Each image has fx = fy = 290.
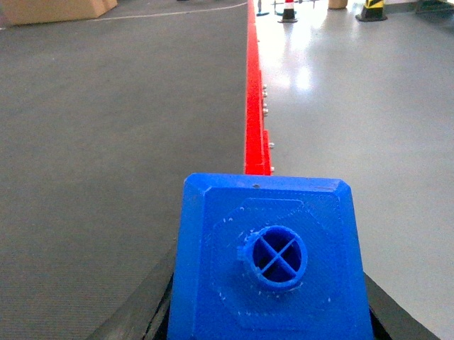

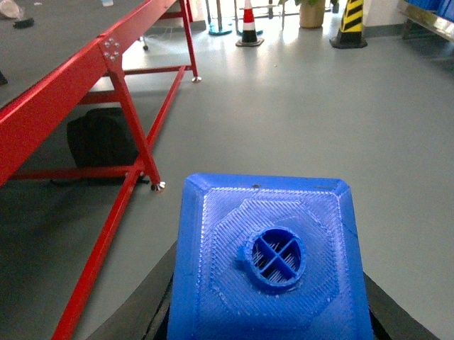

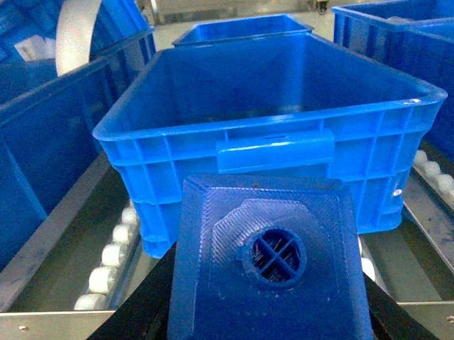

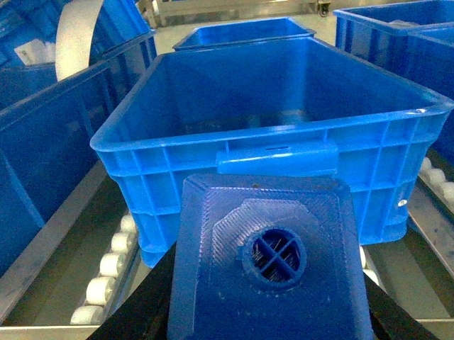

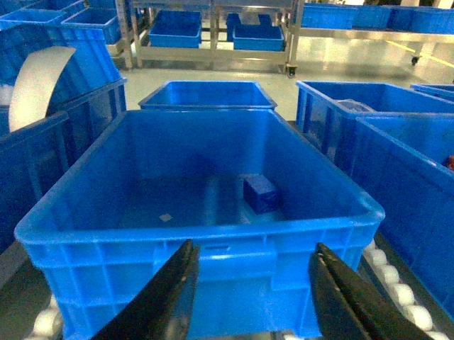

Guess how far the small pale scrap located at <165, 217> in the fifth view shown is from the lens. Approximately 0.534 m.
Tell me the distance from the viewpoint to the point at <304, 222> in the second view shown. Approximately 0.066 m.
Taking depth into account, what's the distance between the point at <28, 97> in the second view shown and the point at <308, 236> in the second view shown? Approximately 0.824 m.
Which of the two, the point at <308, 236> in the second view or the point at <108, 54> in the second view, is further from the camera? The point at <108, 54> in the second view.
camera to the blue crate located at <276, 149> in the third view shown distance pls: Approximately 0.243 m.
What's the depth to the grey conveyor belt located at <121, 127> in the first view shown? Approximately 0.570 m.
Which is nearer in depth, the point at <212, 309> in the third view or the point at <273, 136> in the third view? The point at <212, 309> in the third view.
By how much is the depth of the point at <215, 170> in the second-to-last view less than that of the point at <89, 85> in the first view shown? 0.496 m.
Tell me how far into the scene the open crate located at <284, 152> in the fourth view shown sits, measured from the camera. Approximately 0.236 m.
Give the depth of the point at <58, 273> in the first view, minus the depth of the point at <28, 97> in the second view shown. -0.349 m.
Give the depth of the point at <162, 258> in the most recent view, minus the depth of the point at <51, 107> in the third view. -0.193 m.
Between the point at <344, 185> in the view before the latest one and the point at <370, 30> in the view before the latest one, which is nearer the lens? The point at <344, 185> in the view before the latest one.
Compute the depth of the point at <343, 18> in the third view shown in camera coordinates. Approximately 0.857 m.
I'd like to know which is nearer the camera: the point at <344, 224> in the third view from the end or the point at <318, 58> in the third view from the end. The point at <344, 224> in the third view from the end.
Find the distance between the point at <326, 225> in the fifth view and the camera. Approximately 0.245 m.
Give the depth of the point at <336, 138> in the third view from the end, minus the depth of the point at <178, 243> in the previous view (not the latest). 0.186 m.
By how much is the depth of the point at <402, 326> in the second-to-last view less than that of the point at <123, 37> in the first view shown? 0.995 m.
